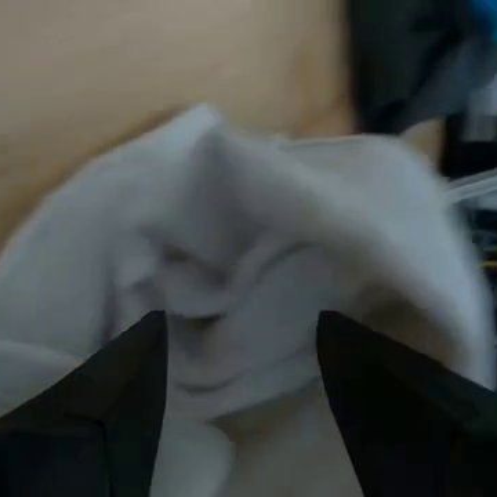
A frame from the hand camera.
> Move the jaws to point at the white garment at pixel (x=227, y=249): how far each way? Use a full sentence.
Centering the claw on the white garment at pixel (x=227, y=249) means moving it 5 millimetres left and 3 millimetres up.
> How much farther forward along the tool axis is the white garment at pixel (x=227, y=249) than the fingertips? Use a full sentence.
For the fingertips to be even with the white garment at pixel (x=227, y=249), the arm must advance 52 millimetres.
